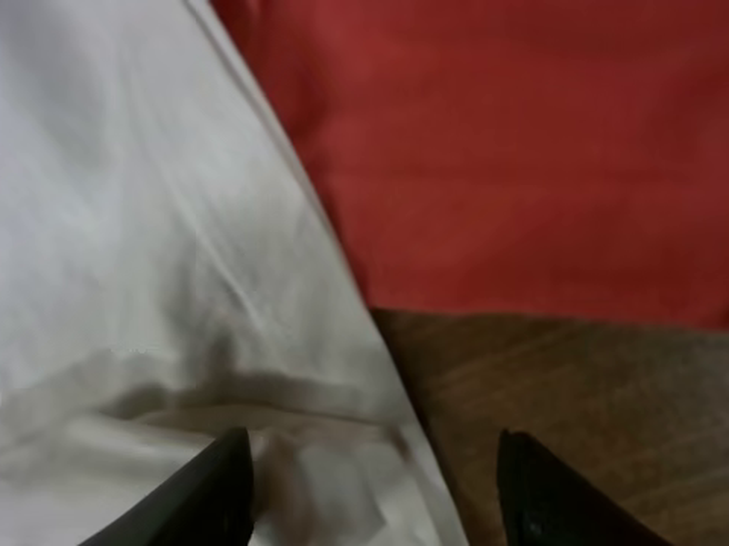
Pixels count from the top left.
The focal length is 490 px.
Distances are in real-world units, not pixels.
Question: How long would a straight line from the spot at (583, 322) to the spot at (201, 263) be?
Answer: Approx. 0.093m.

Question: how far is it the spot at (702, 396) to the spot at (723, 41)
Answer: Approx. 0.076m.

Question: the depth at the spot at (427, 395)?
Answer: Approx. 0.119m.

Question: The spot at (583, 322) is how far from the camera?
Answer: Approx. 0.110m.

